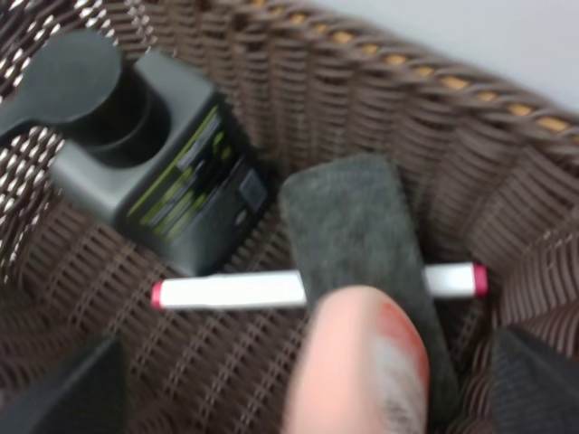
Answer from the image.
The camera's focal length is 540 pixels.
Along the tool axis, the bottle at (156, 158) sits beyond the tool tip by 0.087 m.
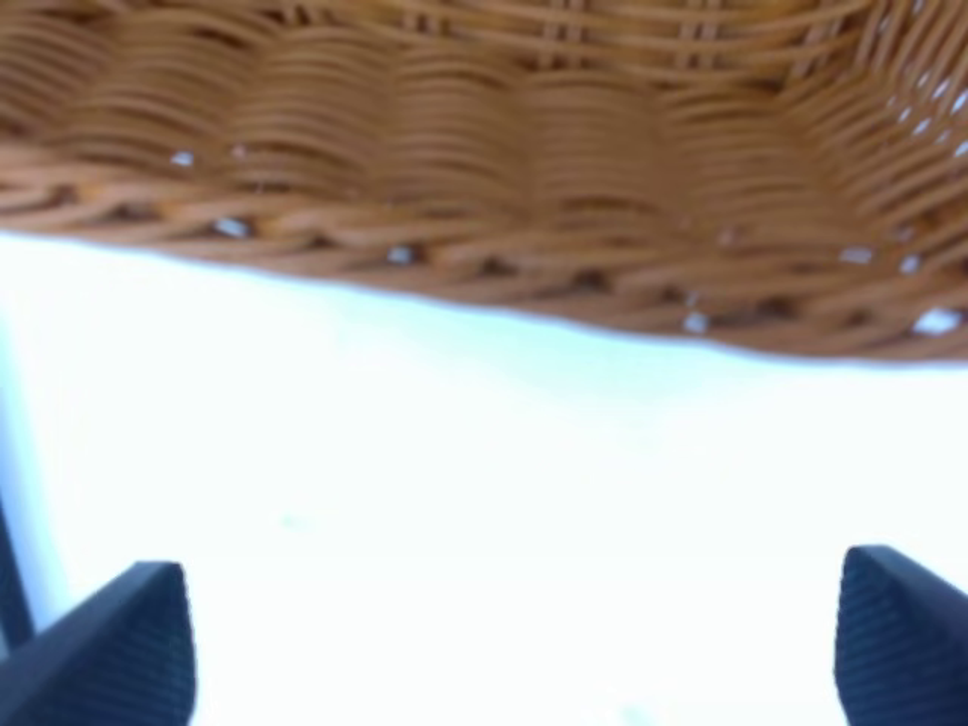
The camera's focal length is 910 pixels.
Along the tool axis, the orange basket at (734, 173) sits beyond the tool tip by 0.082 m.
